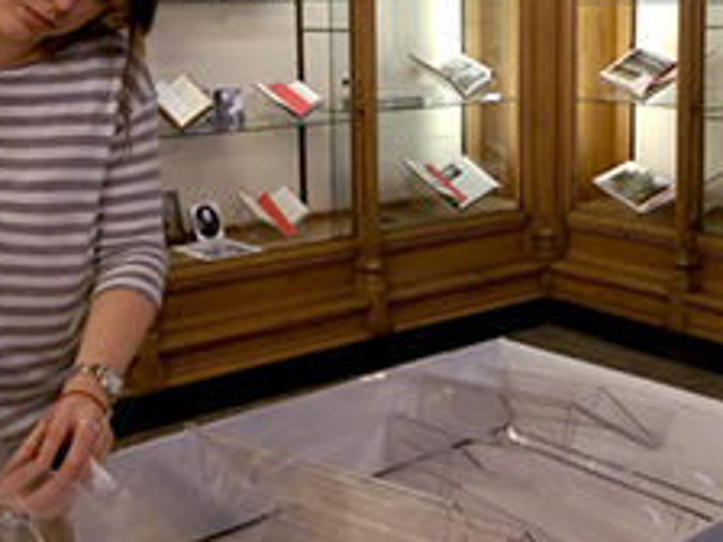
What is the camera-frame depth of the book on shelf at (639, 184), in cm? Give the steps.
Edges: (605, 171), (670, 203)
Actual size across the line of sight ≈ 28.0 cm
Apparent size = √((670 - 605)² + (203 - 171)²) = 72 px
Focal length ≈ 1110 px
Distance from the camera = focal length · actual size / apparent size = 1110 · 28.0 / 72 = 431.7 cm
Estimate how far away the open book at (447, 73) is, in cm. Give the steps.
Edges: (413, 54), (476, 97)
Actual size across the line of sight ≈ 30.1 cm
Apparent size = √((476 - 413)² + (97 - 54)²) = 76 px
Distance from the camera = focal length · actual size / apparent size = 1110 · 30.1 / 76 = 439.6 cm
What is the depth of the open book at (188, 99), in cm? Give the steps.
Edges: (160, 81), (191, 125)
Actual size across the line of sight ≈ 17.7 cm
Apparent size = √((191 - 160)² + (125 - 81)²) = 54 px
Distance from the camera = focal length · actual size / apparent size = 1110 · 17.7 / 54 = 363.8 cm
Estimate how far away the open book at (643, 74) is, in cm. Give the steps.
Edges: (599, 75), (677, 66)
Actual size across the line of sight ≈ 30.3 cm
Apparent size = √((677 - 599)² + (75 - 66)²) = 79 px
Distance from the camera = focal length · actual size / apparent size = 1110 · 30.3 / 79 = 425.7 cm
